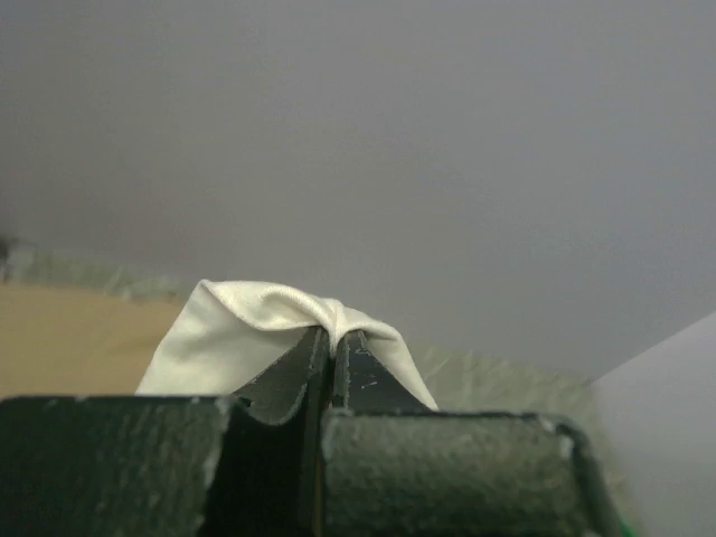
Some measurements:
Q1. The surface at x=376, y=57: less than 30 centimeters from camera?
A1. no

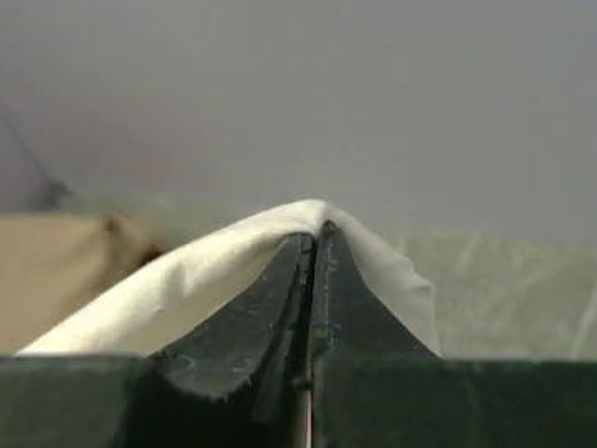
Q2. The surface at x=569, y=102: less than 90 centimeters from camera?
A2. yes

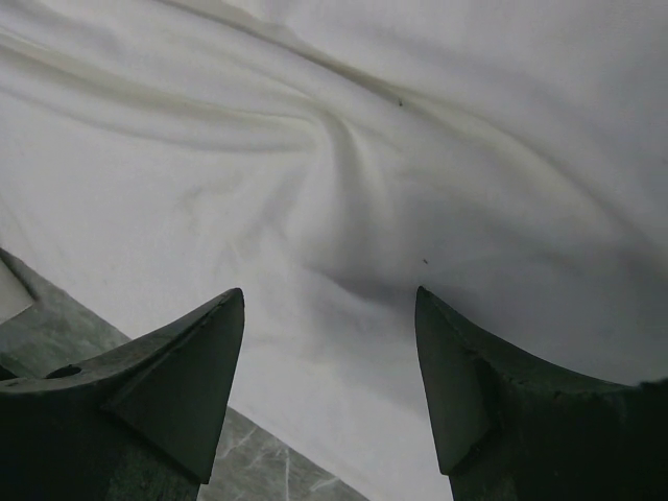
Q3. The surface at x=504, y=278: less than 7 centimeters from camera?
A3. no

